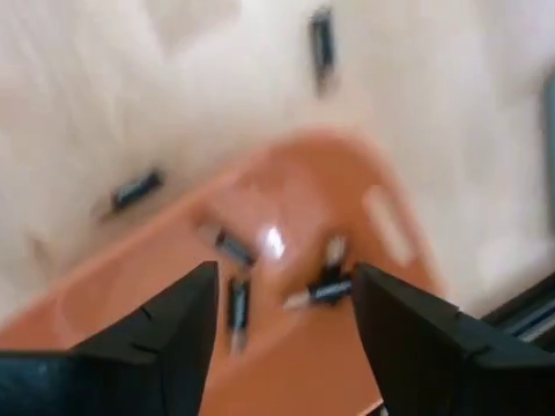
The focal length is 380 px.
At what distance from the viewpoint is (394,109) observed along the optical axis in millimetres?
239

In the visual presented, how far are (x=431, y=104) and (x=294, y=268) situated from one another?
5.41 inches

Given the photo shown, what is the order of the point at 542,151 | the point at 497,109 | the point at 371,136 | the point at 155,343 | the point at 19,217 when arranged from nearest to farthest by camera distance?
the point at 155,343
the point at 19,217
the point at 371,136
the point at 497,109
the point at 542,151

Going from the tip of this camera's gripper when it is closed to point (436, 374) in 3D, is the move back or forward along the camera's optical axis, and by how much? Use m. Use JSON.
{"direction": "back", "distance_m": 0.041}

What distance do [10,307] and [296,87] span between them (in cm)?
20.5

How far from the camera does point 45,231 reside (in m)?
0.195

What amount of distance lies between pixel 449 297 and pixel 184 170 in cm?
22.5

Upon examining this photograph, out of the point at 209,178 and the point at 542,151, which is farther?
the point at 542,151

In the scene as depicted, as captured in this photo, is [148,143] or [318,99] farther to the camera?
[318,99]

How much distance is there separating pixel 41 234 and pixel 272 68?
0.511 feet

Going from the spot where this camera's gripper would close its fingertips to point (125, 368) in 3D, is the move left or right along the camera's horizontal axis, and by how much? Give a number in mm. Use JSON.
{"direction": "left", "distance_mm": 22}

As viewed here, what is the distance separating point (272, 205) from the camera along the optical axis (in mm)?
231

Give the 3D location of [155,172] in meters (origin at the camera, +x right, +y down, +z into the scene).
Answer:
(-0.068, -0.019, 0.203)

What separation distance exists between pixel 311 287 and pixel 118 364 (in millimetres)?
206

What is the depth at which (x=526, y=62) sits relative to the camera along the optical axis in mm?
260

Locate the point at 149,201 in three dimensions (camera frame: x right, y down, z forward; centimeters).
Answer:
(-7.3, -0.4, 20.8)

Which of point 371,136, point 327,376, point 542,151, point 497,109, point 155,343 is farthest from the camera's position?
point 542,151

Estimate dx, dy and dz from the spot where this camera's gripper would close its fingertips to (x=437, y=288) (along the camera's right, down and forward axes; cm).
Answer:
(7.3, 1.9, 7.4)

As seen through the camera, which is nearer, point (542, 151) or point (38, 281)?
point (38, 281)

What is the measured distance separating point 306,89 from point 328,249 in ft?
0.330

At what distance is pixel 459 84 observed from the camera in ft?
0.817

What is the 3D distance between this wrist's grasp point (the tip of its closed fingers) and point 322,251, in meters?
0.141

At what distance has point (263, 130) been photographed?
0.712 feet

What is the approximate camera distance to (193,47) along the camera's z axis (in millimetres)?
194

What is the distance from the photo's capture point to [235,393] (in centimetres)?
23.6

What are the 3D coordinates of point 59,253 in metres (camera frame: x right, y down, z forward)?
(-0.122, 0.025, 0.200)

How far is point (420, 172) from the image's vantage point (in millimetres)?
258
